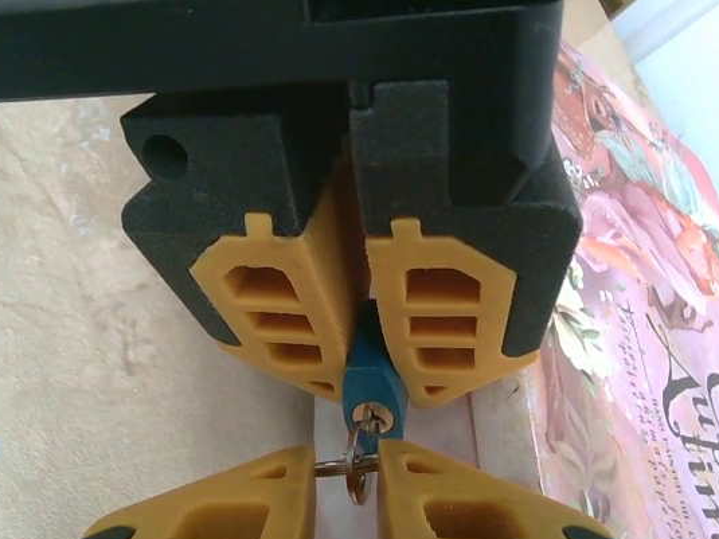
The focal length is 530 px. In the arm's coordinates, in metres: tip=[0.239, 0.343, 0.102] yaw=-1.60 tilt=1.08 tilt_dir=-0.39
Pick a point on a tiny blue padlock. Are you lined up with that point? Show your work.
Tiny blue padlock: at (367, 367)
Where the gripper would land if it went straight down: (339, 469)
Error right in the image ≈ 0.000 m
Error up in the image ≈ 0.016 m
Image right, in the arm's axes = (cos(yaw), sin(yaw)) = (cos(-1.60), sin(-1.60)) = (-0.029, -1.000)
Image up, in the arm's axes = (-sin(yaw), cos(yaw)) = (1.000, -0.029)
Move = error right × image right + error up × image up = 0.000 × (-0.029, -1.000) + 0.016 × (1.000, -0.029) = (0.016, 0.000) m
Target = tip + move = (0.239, 0.343) + (0.016, 0.000) = (0.255, 0.343) m
Distance to move = √(0.016² + 0.000²) = 0.016 m
Lined up (within 0.02 m)? 0.016 < 0.02, so yes
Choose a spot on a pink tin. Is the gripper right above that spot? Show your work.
Pink tin: at (641, 295)
Where the gripper would land if it went straight down: (339, 469)
Error right in the image ≈ 0.110 m
Error up in the image ≈ 0.062 m
Image right, in the arm's axes = (cos(yaw), sin(yaw)) = (cos(-1.60), sin(-1.60)) = (-0.029, -1.000)
Image up, in the arm's axes = (-sin(yaw), cos(yaw)) = (1.000, -0.029)
Move = error right × image right + error up × image up = 0.110 × (-0.029, -1.000) + 0.062 × (1.000, -0.029) = (0.059, -0.112) m
Target = tip + move = (0.239, 0.343) + (0.059, -0.112) = (0.298, 0.231) m
Distance to move = √(0.059² + (-0.112)²) = 0.127 m
Lined up (within 0.02 m)? 0.127 ≥ 0.02, so no
